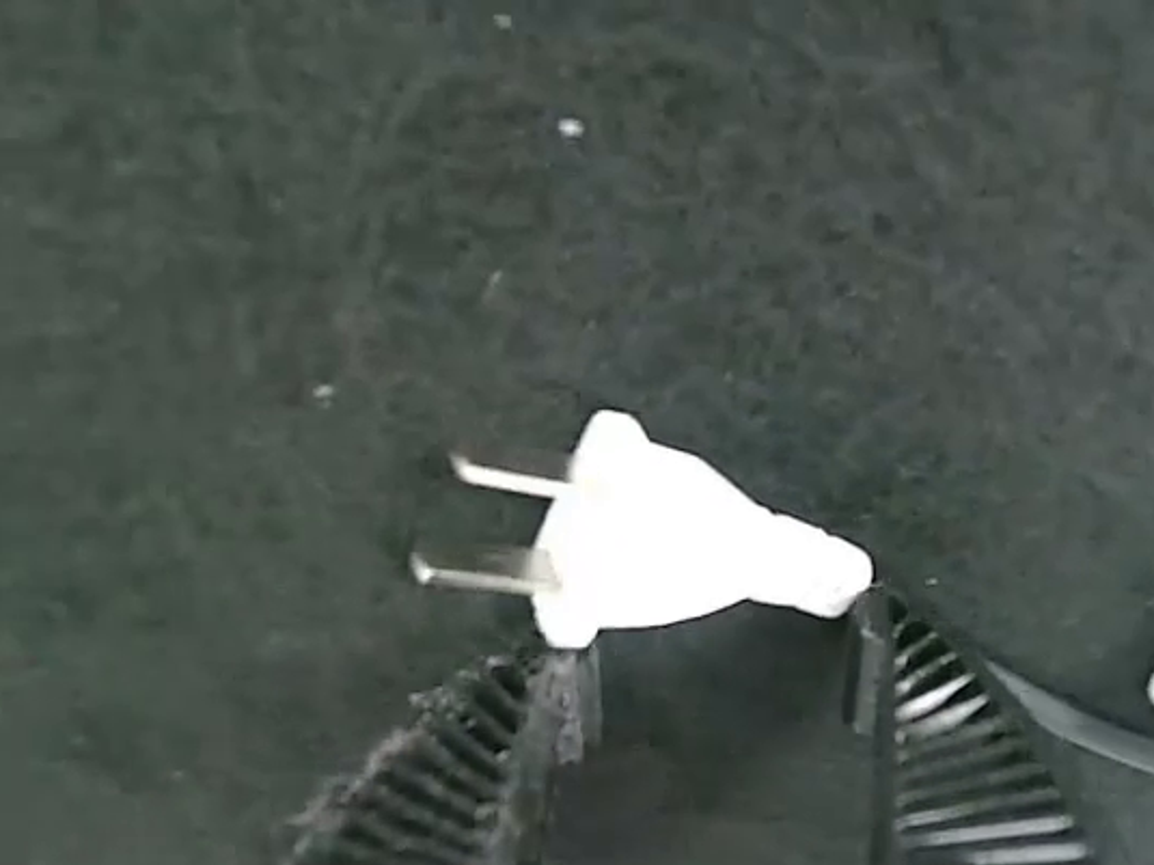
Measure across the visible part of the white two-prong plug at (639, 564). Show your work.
Real span: about 2.3 cm
Opposite edges: (607, 631), (693, 455)
Span in the image = sqrt((693 - 607)^2 + (631 - 455)^2) = 196 px
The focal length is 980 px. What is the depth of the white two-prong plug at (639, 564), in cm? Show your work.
Depth = focal length * real span / span in the image = 980 * 2.3 / 196 = 11.5 cm
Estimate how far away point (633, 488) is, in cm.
10.6
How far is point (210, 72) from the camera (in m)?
0.085
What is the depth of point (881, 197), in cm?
9.7
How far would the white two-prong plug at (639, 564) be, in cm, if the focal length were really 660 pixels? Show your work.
Depth = focal length * real span / span in the image = 660 * 2.3 / 196 = 7.7 cm
